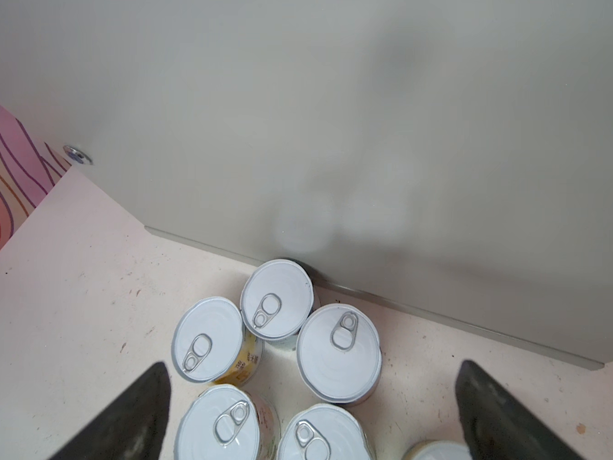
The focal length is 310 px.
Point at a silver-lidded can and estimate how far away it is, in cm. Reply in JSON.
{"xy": [327, 448], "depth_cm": 23.4}
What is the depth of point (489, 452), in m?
0.08
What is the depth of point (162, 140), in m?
0.22
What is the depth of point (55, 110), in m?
0.24
